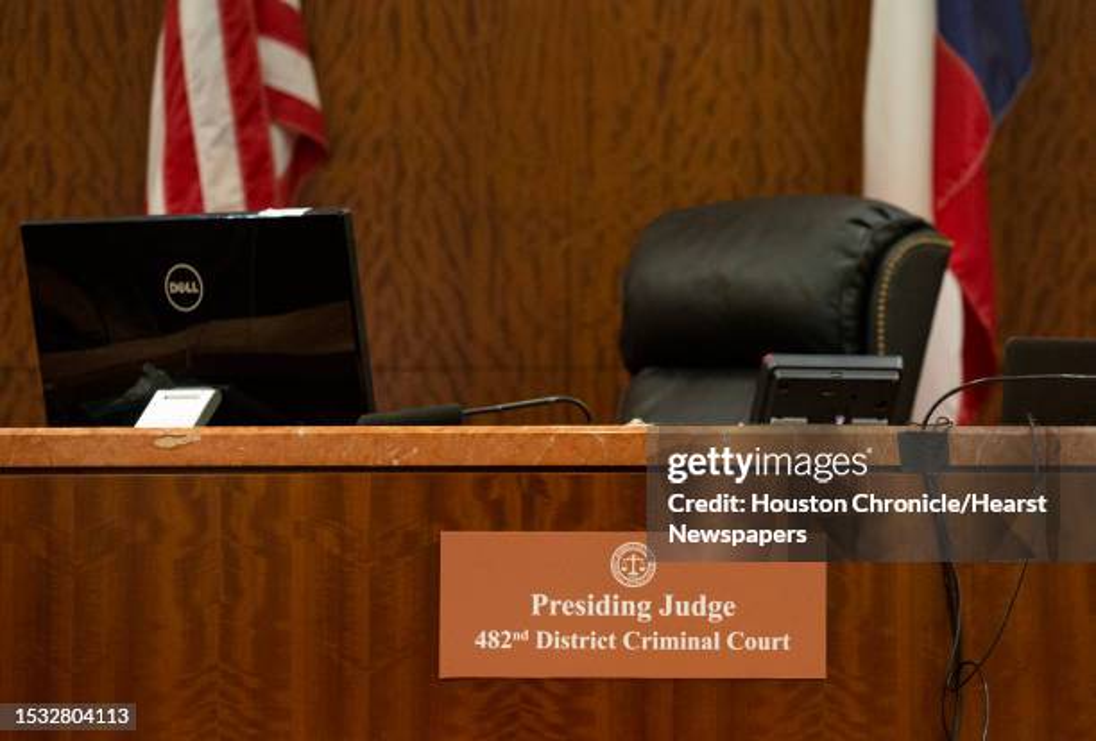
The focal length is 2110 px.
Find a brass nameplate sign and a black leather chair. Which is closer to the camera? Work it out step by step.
Brass nameplate sign: pixel (622, 611), depth ≈ 252.4 cm
Black leather chair: pixel (770, 299), depth ≈ 373.8 cm
Compare the depths: 252.4 < 373.8
Closer: brass nameplate sign
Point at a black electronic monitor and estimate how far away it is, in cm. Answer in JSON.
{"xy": [201, 314], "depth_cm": 304.2}
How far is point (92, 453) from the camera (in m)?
2.596
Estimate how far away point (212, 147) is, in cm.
470.0
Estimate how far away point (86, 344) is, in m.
3.128
